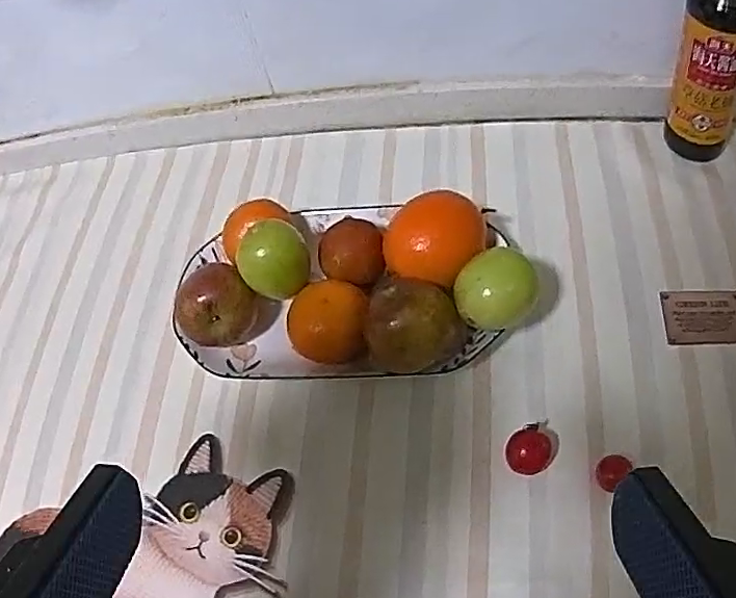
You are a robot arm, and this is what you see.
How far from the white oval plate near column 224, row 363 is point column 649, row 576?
42.8 cm

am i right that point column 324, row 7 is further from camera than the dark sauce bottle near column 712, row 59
yes

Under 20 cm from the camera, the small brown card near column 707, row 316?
no

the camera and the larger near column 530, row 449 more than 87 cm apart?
no

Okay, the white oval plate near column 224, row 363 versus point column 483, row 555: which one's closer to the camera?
point column 483, row 555

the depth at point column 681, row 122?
51.9 cm

